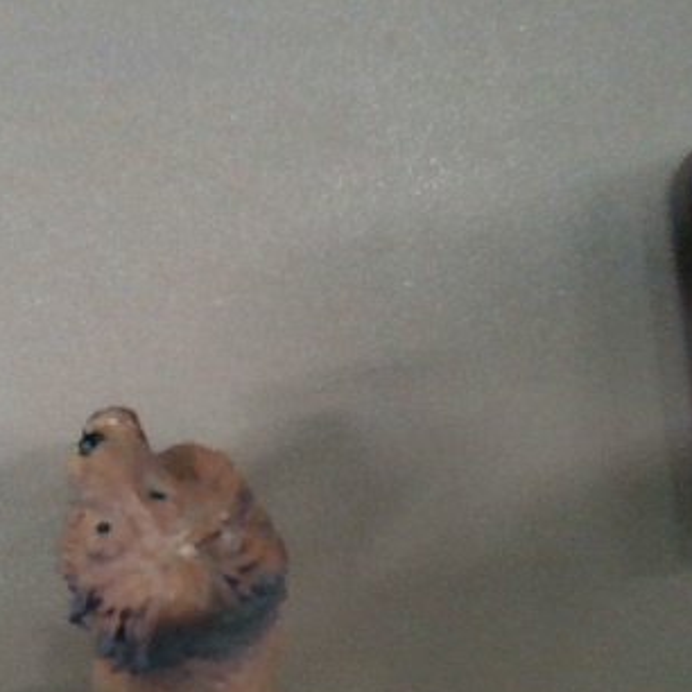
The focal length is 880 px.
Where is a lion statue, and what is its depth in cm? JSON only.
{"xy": [173, 604], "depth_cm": 11.5}
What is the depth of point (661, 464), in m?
0.187
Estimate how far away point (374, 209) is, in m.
0.173
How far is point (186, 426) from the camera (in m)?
0.179
